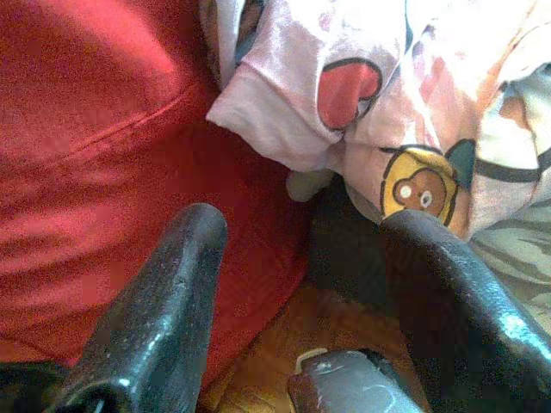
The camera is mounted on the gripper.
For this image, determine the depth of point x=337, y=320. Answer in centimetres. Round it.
~57cm

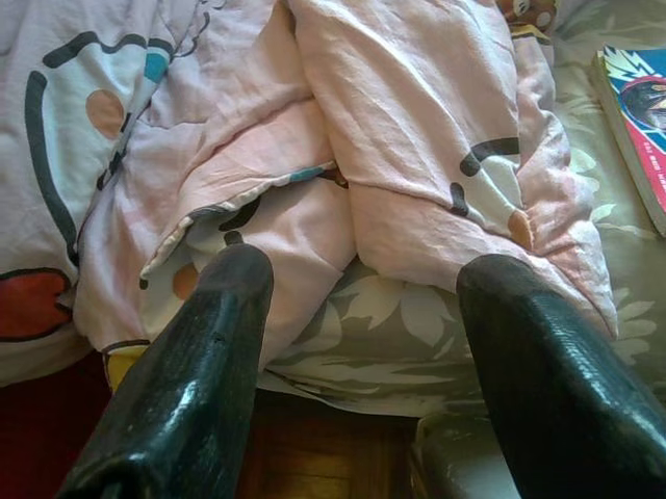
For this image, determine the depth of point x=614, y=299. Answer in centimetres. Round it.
~25cm

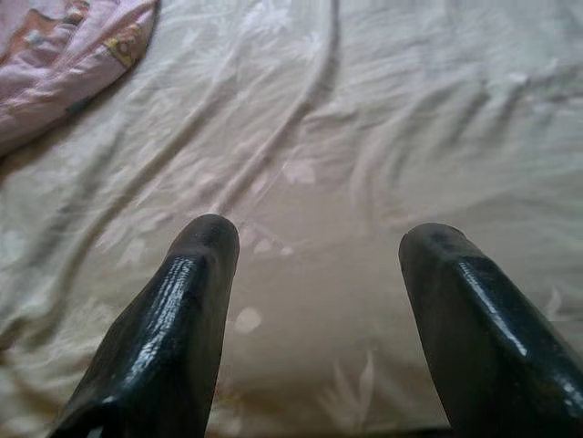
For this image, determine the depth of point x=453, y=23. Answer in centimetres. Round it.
~44cm

